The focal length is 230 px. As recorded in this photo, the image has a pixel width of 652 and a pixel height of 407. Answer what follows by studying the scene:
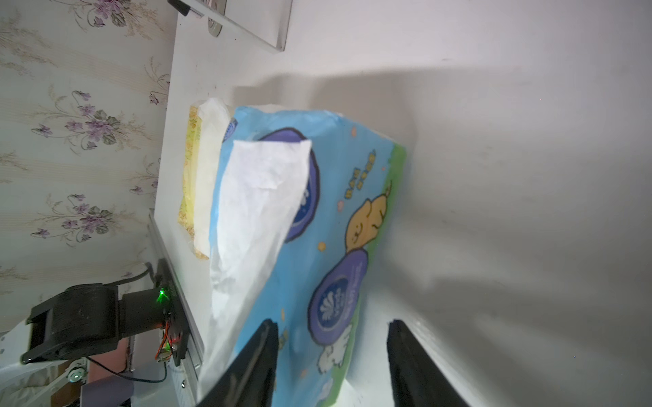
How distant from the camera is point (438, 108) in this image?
0.105m

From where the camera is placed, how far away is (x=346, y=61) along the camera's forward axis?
5.67 inches

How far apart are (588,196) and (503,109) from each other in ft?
0.126

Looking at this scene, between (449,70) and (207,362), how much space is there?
14.9 centimetres

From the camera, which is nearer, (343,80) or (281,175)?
(281,175)

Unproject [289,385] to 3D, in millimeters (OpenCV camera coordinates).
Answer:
(-15, 67, 90)

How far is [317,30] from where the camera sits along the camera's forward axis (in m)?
0.166

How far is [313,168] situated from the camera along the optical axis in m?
0.077

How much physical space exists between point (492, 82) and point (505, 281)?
7.3 centimetres

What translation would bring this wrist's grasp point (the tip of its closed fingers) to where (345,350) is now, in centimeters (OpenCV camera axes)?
(0.8, 1.8, 1.8)

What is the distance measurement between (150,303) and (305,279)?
17.02 inches

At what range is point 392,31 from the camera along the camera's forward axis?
0.122 m

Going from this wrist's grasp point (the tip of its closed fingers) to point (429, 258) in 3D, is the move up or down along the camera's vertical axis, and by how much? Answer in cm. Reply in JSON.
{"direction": "up", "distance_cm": 2.6}

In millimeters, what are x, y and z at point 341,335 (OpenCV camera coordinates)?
(6, 56, 104)

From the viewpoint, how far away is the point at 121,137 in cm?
53.4

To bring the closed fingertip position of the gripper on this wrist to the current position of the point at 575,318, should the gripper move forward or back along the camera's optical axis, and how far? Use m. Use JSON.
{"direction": "back", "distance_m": 0.021}

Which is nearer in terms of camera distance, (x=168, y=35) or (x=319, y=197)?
(x=319, y=197)

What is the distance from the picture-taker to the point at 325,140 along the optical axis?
0.077 m

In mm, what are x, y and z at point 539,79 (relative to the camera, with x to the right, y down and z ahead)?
(75, -41, 81)

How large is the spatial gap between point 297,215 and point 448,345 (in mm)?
86

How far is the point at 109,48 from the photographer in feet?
1.561

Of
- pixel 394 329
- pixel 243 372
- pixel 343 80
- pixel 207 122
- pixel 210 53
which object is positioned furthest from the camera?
pixel 210 53

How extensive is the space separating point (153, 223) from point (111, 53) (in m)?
0.354

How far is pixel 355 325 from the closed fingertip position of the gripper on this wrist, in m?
0.029

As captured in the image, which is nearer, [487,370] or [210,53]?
[487,370]

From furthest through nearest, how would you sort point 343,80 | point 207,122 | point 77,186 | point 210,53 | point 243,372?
point 77,186 > point 210,53 > point 207,122 > point 343,80 > point 243,372

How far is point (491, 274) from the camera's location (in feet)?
0.295
